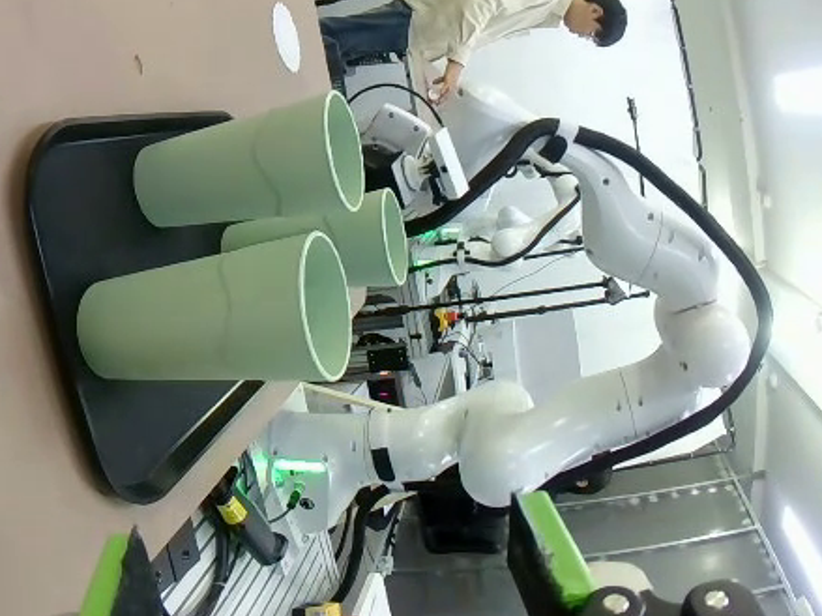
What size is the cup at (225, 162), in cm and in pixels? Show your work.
True size ≈ 16.4 cm
Edges: (134, 173), (359, 148)
Apparent size = √((359 - 134)² + (173 - 148)²) = 226 px
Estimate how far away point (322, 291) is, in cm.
41.9
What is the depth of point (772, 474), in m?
3.511
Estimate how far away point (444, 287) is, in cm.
247.0
